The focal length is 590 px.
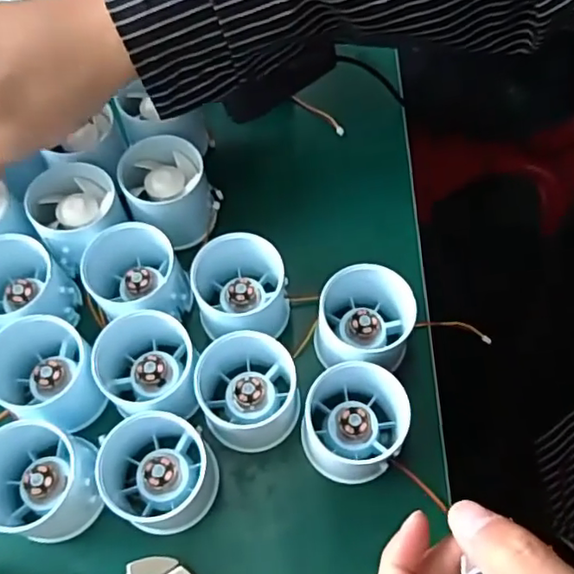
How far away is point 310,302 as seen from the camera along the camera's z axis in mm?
375

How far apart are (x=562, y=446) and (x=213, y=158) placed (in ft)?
1.187

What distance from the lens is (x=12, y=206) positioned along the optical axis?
353 mm

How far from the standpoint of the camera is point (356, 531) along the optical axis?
0.311 m

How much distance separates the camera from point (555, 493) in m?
0.472

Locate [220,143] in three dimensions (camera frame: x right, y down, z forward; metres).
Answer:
(-0.048, -0.103, 0.427)

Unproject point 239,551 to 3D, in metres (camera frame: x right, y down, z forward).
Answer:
(-0.025, 0.138, 0.309)

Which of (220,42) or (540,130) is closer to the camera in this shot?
(220,42)

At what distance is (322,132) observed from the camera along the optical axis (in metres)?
0.430

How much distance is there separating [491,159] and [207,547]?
649 mm

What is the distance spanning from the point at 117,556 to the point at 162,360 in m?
0.104

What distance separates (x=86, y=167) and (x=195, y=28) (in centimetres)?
11.9

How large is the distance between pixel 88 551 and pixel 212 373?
0.113m

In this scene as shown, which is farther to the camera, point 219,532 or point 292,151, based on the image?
point 292,151

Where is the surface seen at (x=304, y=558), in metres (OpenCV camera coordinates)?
(0.009, 0.141, 0.306)

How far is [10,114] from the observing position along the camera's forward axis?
293 mm

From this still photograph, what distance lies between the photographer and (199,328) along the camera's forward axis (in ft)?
1.212

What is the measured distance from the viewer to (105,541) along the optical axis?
31.6 cm

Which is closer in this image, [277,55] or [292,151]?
[277,55]

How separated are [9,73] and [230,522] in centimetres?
25.0

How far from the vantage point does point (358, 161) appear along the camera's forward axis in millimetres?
431

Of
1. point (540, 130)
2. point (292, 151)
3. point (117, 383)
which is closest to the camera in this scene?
point (117, 383)

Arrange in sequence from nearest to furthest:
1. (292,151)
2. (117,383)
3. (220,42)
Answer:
(220,42) → (117,383) → (292,151)
